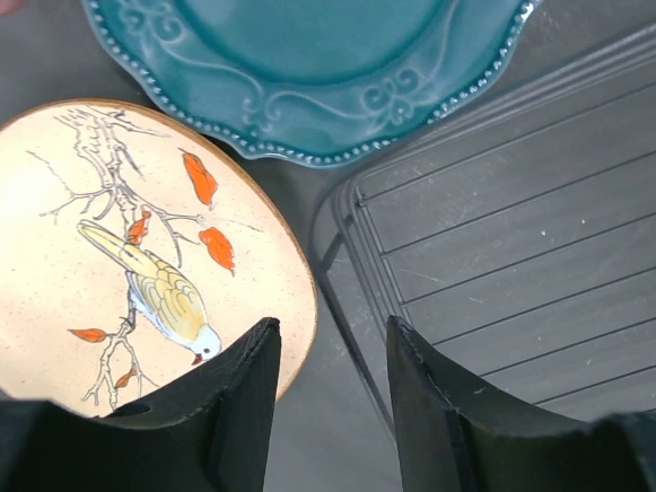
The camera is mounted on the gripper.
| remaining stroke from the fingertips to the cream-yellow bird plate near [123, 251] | 8cm |
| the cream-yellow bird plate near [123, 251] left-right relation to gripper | left |
